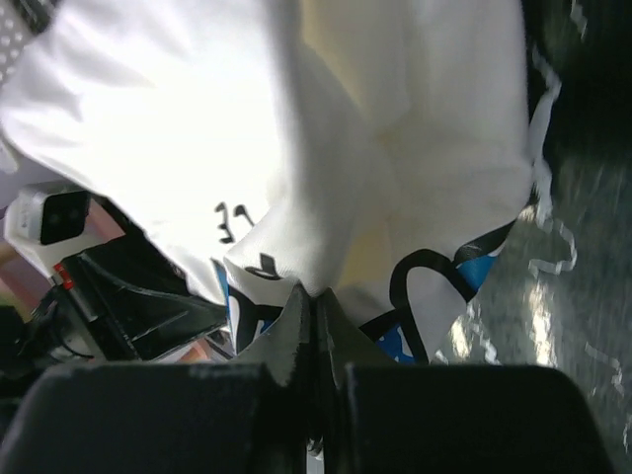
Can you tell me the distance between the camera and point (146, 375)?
3.3cm

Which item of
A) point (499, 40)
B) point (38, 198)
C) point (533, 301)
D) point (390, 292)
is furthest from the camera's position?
point (38, 198)

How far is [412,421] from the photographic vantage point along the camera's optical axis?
0.101 ft

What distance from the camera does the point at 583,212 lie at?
126 mm

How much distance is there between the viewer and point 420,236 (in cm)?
13.9

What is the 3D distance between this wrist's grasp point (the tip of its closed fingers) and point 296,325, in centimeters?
5.0

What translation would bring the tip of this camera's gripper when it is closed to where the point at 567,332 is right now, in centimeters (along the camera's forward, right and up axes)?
(1.2, 10.6, -1.9)

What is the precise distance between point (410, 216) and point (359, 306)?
37mm

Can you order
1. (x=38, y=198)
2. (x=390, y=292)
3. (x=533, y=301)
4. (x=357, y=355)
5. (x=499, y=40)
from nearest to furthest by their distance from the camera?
1. (x=357, y=355)
2. (x=499, y=40)
3. (x=390, y=292)
4. (x=533, y=301)
5. (x=38, y=198)

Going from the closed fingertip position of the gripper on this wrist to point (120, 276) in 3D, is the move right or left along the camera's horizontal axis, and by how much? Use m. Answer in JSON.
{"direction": "left", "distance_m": 0.147}

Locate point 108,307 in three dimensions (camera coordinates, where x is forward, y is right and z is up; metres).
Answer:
(0.287, -0.158, -0.050)

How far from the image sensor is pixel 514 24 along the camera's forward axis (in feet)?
0.336

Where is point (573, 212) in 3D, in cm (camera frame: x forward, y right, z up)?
(12.9, 8.5, 1.0)

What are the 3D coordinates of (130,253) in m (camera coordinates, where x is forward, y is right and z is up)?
(0.310, -0.153, -0.010)

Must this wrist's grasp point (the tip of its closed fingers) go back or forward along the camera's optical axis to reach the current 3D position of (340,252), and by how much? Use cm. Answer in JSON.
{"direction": "back", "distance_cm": 2.1}

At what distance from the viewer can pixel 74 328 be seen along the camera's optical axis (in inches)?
11.69

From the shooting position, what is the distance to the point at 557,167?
12.3 cm

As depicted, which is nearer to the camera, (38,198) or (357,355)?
(357,355)

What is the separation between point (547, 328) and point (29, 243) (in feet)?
1.109

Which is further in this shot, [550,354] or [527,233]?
[550,354]

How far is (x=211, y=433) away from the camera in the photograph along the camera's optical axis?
0.030 meters

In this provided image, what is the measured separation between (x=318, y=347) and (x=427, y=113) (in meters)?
0.084

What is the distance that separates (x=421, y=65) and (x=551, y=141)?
4.7cm

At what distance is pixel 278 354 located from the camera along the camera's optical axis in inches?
3.17

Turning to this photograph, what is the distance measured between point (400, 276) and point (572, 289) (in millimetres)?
68

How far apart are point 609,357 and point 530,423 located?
162 millimetres

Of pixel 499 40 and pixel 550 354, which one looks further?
pixel 550 354
